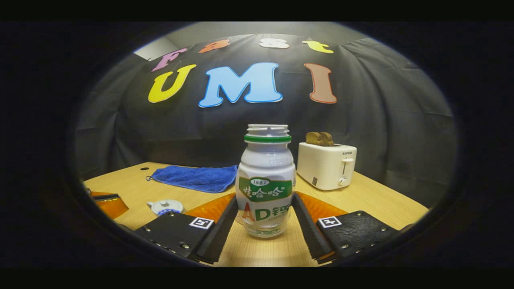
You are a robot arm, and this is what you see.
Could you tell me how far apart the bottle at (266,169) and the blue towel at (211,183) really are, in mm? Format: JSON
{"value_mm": 328}
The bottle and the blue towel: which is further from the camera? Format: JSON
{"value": "blue towel"}
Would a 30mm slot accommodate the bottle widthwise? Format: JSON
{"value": false}
